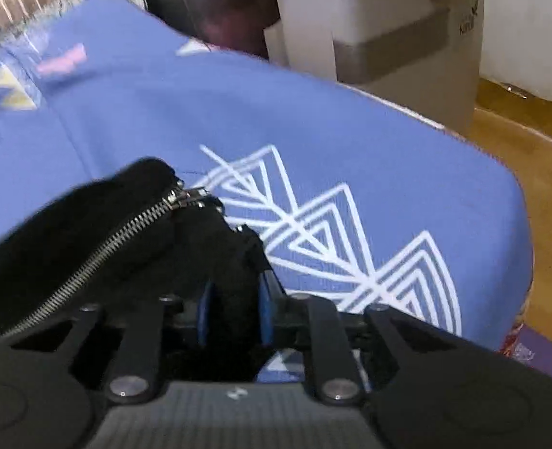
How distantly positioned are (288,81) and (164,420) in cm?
30.5

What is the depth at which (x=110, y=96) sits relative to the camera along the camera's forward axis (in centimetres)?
36.1

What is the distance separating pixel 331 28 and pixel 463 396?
37.3cm

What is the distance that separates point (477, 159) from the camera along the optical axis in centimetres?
20.3

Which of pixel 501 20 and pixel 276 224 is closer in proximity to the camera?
pixel 276 224

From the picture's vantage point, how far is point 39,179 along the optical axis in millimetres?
277

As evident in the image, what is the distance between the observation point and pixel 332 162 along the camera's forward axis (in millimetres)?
220

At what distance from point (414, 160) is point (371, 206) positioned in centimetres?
4.9

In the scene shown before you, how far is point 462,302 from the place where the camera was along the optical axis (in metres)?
0.15

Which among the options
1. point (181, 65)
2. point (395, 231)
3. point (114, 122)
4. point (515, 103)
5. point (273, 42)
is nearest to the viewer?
point (395, 231)

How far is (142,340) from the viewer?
0.07m

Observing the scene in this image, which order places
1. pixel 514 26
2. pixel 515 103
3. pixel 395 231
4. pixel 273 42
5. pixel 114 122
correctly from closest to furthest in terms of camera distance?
pixel 395 231, pixel 114 122, pixel 273 42, pixel 514 26, pixel 515 103

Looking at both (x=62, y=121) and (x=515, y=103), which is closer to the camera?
(x=62, y=121)

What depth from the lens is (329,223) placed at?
188 mm

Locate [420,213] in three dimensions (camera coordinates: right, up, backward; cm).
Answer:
(7.8, 0.5, -18.3)

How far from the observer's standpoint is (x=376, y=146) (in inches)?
8.85

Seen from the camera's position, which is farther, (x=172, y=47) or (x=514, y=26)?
(x=514, y=26)

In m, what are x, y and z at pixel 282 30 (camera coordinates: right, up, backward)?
(0.013, 0.251, -0.421)

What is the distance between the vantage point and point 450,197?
7.36 inches

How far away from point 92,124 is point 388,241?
0.997 ft

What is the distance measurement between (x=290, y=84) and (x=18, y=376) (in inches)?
11.88

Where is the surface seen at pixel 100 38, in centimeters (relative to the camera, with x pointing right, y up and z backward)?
(-27.1, 29.2, -46.1)

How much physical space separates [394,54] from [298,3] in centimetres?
12.5
